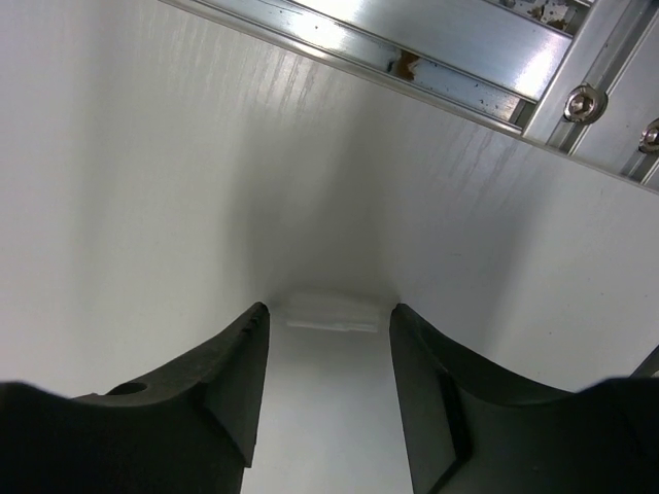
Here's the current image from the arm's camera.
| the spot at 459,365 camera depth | 3 inches |
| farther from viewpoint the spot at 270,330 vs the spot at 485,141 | the spot at 270,330 |
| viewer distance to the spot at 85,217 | 6 inches |
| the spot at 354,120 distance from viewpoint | 5 inches |
